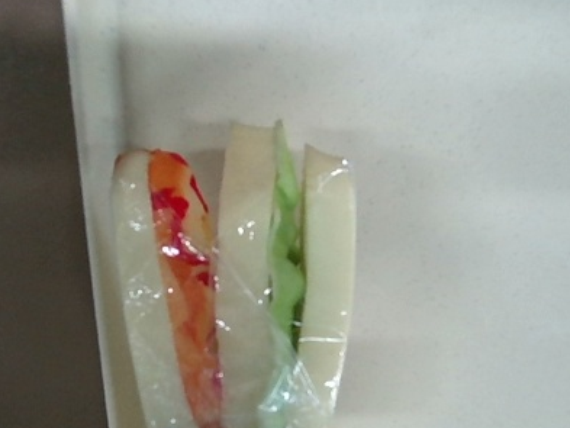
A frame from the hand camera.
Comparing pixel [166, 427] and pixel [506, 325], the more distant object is pixel [506, 325].
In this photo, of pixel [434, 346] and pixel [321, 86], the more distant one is pixel [434, 346].
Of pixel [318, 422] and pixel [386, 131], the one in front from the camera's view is pixel [318, 422].
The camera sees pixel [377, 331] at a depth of 183 mm.
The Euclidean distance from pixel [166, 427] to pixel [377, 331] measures 91 mm.
